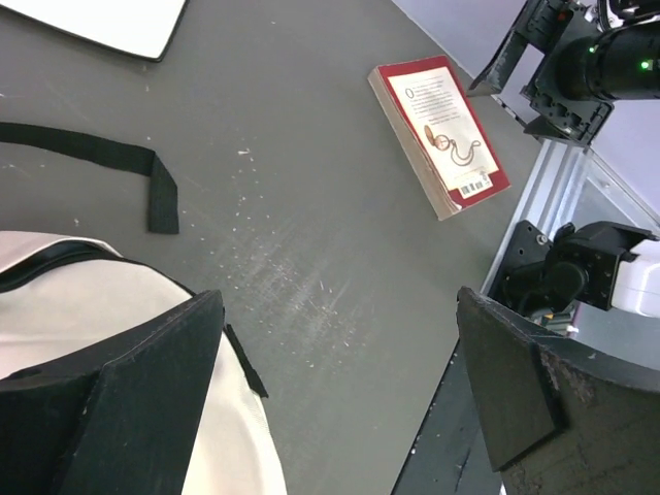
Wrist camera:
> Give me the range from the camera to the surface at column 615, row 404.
6.3 cm
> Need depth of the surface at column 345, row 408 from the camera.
38.6 cm
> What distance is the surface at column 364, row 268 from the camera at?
43.1 cm
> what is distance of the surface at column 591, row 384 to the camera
6.9 cm
